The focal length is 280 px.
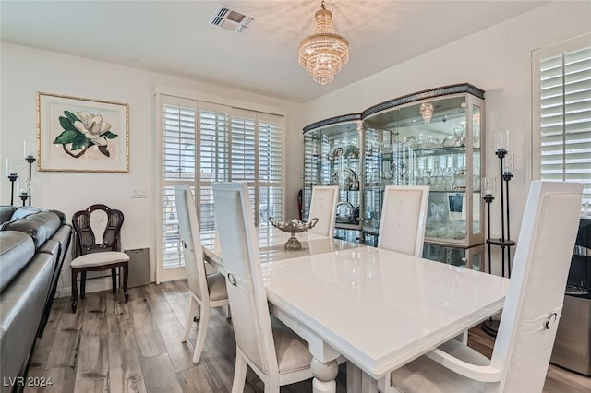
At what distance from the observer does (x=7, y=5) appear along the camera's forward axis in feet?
7.30

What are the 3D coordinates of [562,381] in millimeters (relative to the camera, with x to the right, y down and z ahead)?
(1653, 1145, 1747)

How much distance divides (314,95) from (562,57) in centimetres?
300

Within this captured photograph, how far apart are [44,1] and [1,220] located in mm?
1748

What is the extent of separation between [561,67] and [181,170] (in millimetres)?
3918

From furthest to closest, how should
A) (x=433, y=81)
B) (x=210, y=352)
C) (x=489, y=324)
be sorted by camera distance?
(x=433, y=81), (x=489, y=324), (x=210, y=352)

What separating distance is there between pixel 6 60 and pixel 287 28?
2876 millimetres

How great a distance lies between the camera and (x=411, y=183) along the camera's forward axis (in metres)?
3.02

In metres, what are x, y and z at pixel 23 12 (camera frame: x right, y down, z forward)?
(-2.24, -1.52, 2.33)

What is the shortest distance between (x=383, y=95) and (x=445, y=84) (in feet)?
2.57

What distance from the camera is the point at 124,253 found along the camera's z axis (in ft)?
10.8

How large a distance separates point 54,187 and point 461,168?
13.8ft

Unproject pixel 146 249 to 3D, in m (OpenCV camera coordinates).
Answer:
(-1.87, 0.67, 3.54)

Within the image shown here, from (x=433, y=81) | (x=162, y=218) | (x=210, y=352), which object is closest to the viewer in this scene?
(x=210, y=352)

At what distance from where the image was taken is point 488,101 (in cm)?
260

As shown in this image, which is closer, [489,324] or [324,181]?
[489,324]

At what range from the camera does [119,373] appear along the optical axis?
5.90 ft

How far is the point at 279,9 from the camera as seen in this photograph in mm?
2240

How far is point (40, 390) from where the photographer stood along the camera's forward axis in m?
1.62

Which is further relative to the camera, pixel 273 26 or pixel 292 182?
pixel 292 182

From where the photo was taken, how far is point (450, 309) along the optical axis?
1031 mm

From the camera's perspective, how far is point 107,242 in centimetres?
327
